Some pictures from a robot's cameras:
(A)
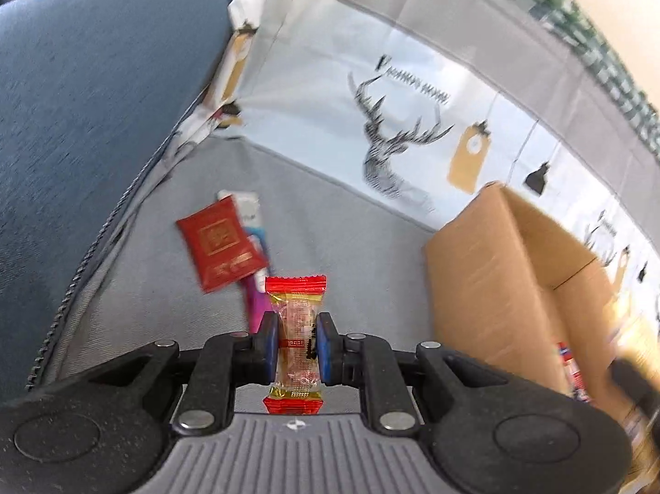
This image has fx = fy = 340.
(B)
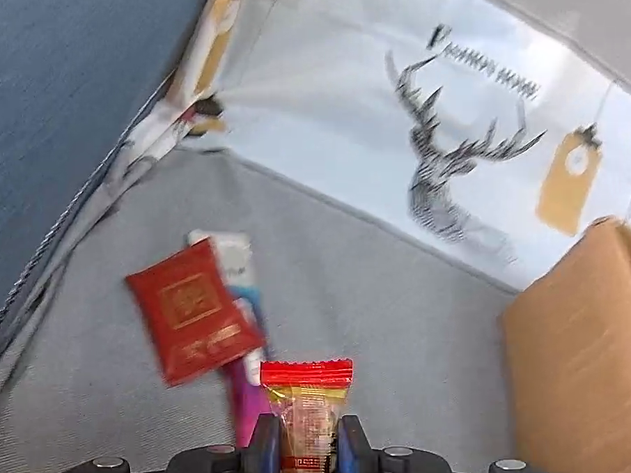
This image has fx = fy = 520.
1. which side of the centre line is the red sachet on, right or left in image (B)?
Left.
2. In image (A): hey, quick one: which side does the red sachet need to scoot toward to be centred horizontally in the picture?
Right.
